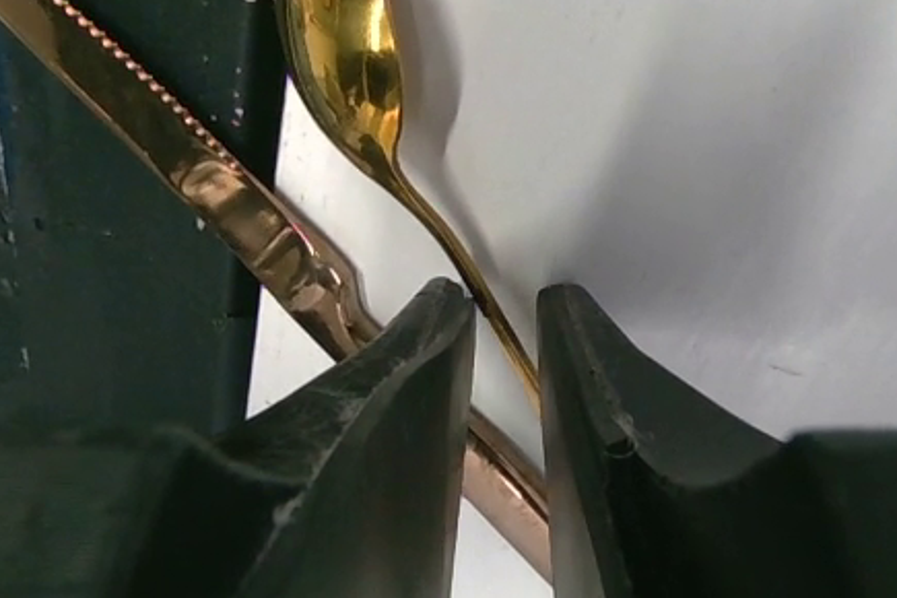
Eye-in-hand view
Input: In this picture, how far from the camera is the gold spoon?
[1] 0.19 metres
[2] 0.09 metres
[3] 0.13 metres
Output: [3] 0.13 metres
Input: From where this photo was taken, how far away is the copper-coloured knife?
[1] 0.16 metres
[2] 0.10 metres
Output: [1] 0.16 metres
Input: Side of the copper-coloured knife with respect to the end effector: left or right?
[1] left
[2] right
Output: [1] left
